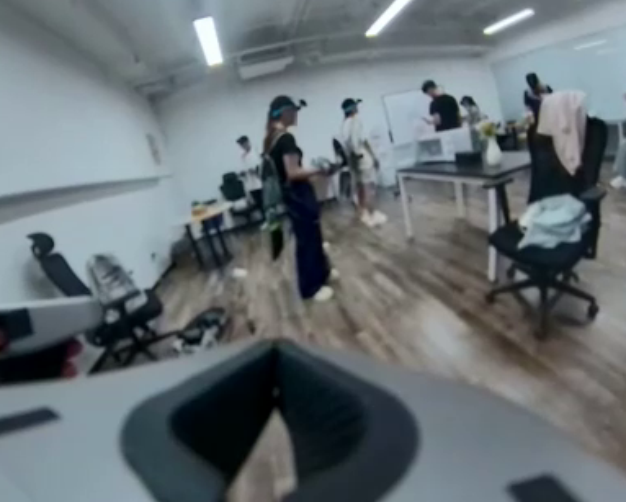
Query: How far back from the lens is the point at (468, 89)? In cm, please. Digits only.
Result: 461
Query: What's the depth to the point at (143, 174)? In cm, please. Digits only.
Result: 295
Query: Estimate, in the real 3D scene, the distance from the point at (97, 188) to the point at (100, 234). In cm, please. Digits only.
Result: 51
Query: Tell me how far into the scene the point at (156, 215) sits, measured from the camera. In cm, please. Digits only.
Result: 327
Query: Guess how far the point at (313, 288) is from the lens. In cm, please. Digits only.
Result: 195
Query: What's the range from the camera to the point at (232, 26)? In cm, please. Digits only.
Result: 271
